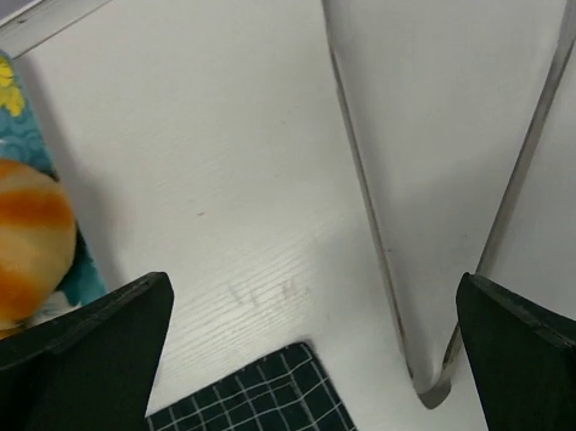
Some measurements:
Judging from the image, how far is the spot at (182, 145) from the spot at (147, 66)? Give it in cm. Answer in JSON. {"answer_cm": 6.1}
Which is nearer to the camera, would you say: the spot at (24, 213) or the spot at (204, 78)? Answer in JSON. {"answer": "spot at (24, 213)"}
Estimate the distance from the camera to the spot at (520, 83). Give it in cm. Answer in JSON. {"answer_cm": 27.9}
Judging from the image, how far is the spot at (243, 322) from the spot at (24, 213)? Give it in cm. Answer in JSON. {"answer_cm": 14.0}
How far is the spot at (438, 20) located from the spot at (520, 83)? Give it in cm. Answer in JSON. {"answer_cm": 6.4}
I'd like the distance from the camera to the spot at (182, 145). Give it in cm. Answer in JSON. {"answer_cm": 31.8}
